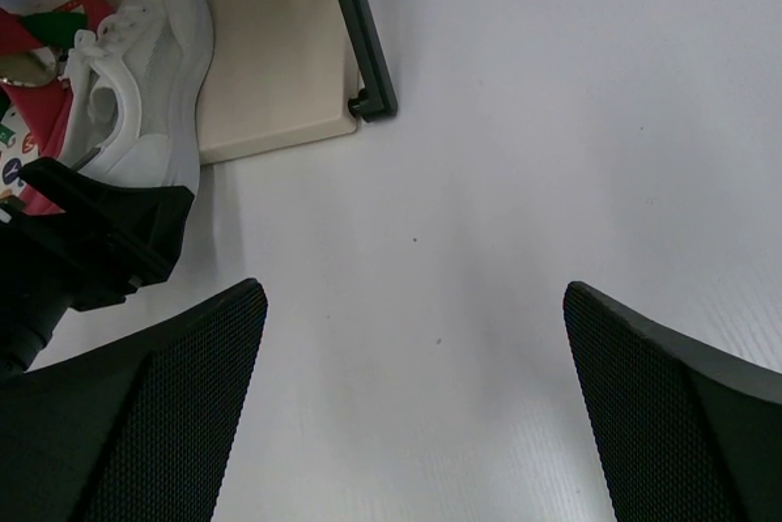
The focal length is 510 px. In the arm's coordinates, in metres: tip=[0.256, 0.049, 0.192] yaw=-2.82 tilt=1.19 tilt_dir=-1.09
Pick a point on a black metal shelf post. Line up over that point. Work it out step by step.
Black metal shelf post: at (375, 101)
Going straight down, the gripper lands at: (527, 341)
Gap right in the image ≈ -0.095 m
Gap up in the image ≈ 0.169 m
Image right, in the arm's axes = (cos(yaw), sin(yaw)) = (cos(-2.82), sin(-2.82)) = (-0.949, -0.316)
Image up, in the arm's axes = (-sin(yaw), cos(yaw)) = (0.316, -0.949)
Move = gap right × image right + gap up × image up = -0.095 × (-0.949, -0.316) + 0.169 × (0.316, -0.949) = (0.144, -0.130) m
Target = tip + move = (0.256, 0.049) + (0.144, -0.130) = (0.400, -0.081) m
Length of the move = √(0.144² + (-0.130)²) = 0.194 m
Already lined up (within 0.02 m)? 0.194 ≥ 0.02, so no
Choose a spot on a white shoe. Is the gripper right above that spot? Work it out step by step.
White shoe: at (137, 75)
Going straight down, the gripper lands at: (527, 341)
Gap right in the image ≈ -0.248 m
Gap up in the image ≈ 0.183 m
Image right, in the arm's axes = (cos(yaw), sin(yaw)) = (cos(-2.82), sin(-2.82)) = (-0.949, -0.316)
Image up, in the arm's axes = (-sin(yaw), cos(yaw)) = (0.316, -0.949)
Move = gap right × image right + gap up × image up = -0.248 × (-0.949, -0.316) + 0.183 × (0.316, -0.949) = (0.293, -0.095) m
Target = tip + move = (0.256, 0.049) + (0.293, -0.095) = (0.549, -0.046) m
Length of the move = √(0.293² + (-0.095)²) = 0.308 m
Lined up (within 0.02 m)? 0.308 ≥ 0.02, so no
